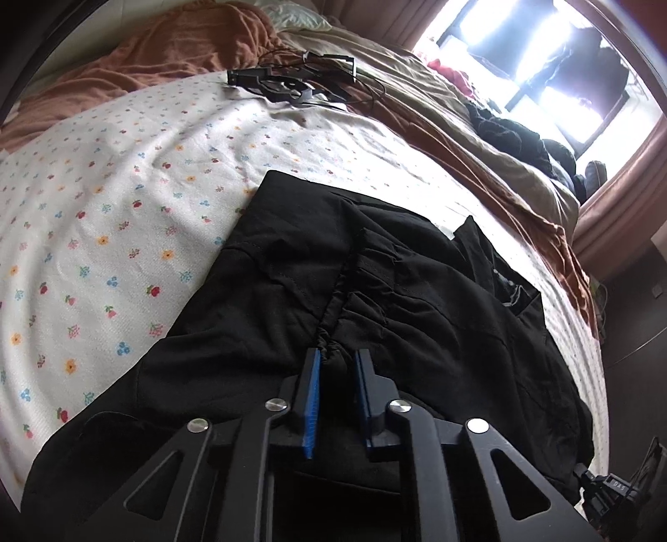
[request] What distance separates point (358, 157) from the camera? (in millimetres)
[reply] 289 millimetres.
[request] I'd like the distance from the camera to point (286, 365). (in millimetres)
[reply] 108 millimetres.
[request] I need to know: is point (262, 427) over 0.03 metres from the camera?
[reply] Yes.
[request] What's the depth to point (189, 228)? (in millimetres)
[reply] 136 millimetres.
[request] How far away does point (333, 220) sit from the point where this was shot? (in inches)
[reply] 6.6 inches.
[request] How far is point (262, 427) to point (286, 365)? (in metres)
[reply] 0.046 metres.
